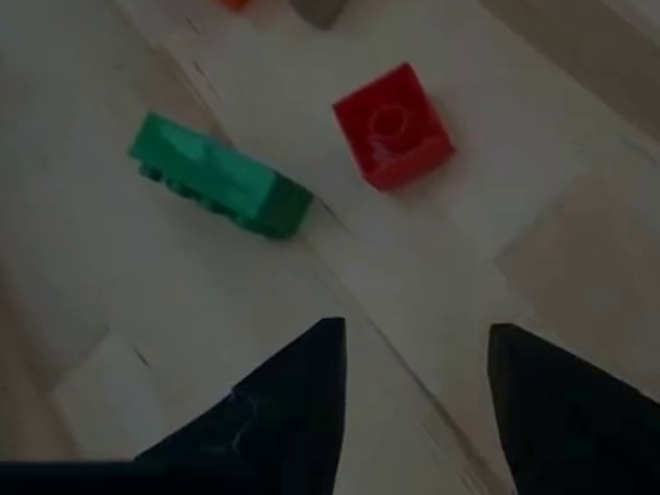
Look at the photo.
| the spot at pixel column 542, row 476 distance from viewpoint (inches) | 3.1 |
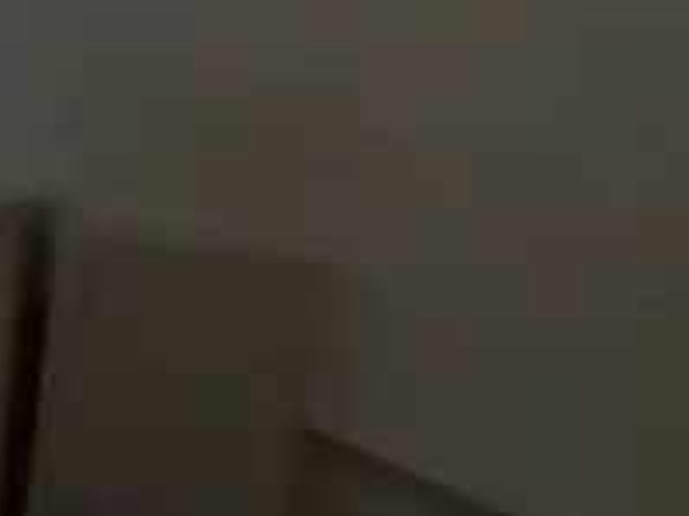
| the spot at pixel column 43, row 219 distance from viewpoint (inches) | 4.4 |
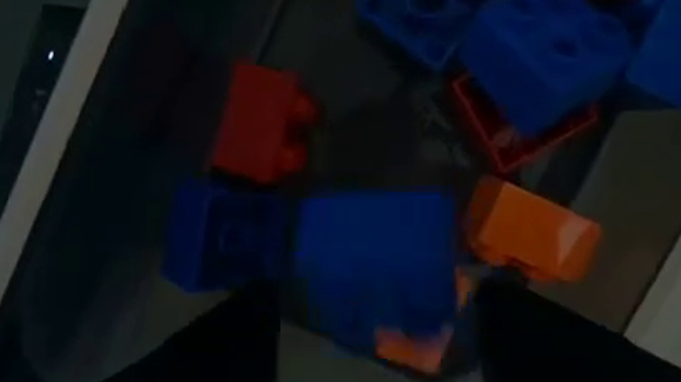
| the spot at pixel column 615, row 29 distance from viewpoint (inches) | 5.8 |
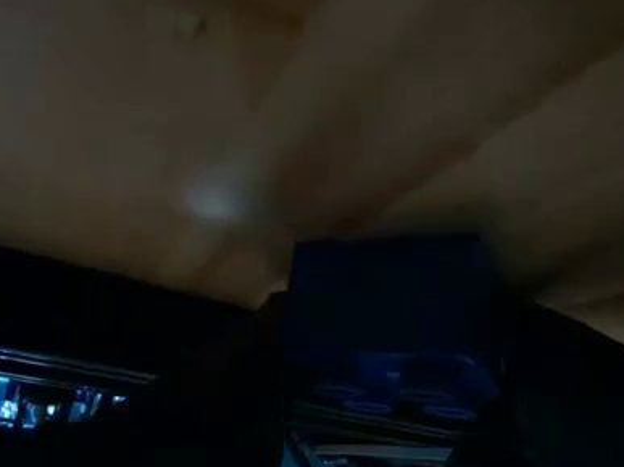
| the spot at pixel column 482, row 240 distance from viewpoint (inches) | 3.0 |
